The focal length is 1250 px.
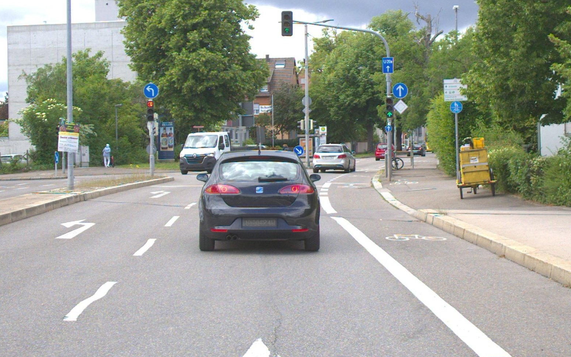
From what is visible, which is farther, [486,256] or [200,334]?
[486,256]

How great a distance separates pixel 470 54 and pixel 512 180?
29787 mm

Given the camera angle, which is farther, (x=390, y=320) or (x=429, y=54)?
(x=429, y=54)

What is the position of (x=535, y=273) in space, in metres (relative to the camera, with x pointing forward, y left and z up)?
(15.35, -3.05, -1.16)

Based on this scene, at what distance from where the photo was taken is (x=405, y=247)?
19296mm

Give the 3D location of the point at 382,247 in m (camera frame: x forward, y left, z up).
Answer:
(19.12, -1.49, -1.04)

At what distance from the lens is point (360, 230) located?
23042mm

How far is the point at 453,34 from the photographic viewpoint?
63.7m

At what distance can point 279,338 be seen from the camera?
10187mm

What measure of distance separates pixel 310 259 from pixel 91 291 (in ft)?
15.3

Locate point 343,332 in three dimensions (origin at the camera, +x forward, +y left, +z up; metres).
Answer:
(10.76, -0.49, -1.31)

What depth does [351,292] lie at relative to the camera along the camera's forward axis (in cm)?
1333

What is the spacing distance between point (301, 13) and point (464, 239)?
29104mm

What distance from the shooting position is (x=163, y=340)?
10064 mm

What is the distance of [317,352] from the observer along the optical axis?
9.56 metres

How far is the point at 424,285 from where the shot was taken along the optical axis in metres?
14.1

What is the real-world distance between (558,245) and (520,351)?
7.89 meters

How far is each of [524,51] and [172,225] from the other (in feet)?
29.5

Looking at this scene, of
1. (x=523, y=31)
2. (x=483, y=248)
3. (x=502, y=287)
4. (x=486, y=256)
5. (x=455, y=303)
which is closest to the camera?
(x=455, y=303)

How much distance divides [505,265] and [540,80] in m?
11.8

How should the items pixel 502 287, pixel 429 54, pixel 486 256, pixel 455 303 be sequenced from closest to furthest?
1. pixel 455 303
2. pixel 502 287
3. pixel 486 256
4. pixel 429 54

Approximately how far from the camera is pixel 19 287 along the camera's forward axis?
13823mm

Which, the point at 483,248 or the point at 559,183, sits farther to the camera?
the point at 559,183
